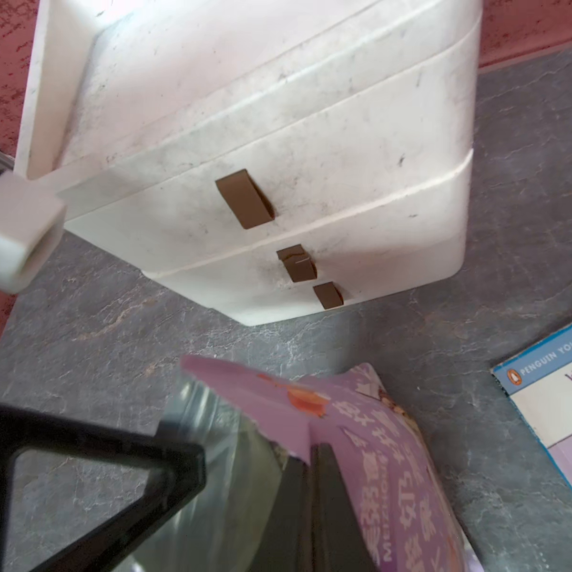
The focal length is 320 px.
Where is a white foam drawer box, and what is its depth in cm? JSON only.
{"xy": [248, 141], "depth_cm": 16.2}
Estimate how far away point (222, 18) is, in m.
0.197
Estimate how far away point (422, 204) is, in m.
0.218
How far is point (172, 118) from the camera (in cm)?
15.7
